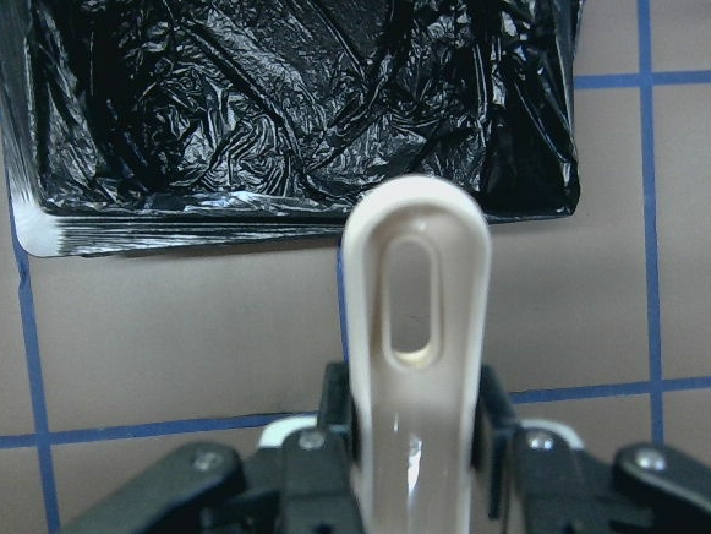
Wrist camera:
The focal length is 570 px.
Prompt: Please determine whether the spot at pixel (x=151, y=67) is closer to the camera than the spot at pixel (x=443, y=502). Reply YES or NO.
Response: NO

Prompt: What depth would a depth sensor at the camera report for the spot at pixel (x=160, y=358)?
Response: 42.1 centimetres

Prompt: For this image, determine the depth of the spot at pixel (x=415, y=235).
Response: 13.6 centimetres

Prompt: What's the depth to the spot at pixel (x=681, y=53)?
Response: 41.0 centimetres

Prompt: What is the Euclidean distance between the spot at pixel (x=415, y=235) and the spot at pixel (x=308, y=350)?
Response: 29.7 centimetres

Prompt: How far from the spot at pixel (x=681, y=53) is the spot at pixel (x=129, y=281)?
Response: 43.3 centimetres

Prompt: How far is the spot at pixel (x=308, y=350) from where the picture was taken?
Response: 42.0 centimetres

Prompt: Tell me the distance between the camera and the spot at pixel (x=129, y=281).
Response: 41.7 centimetres

